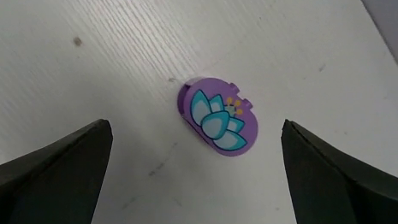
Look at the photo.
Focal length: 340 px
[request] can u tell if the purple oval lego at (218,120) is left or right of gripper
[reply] right
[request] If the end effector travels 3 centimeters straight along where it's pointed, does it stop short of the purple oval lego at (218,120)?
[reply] yes
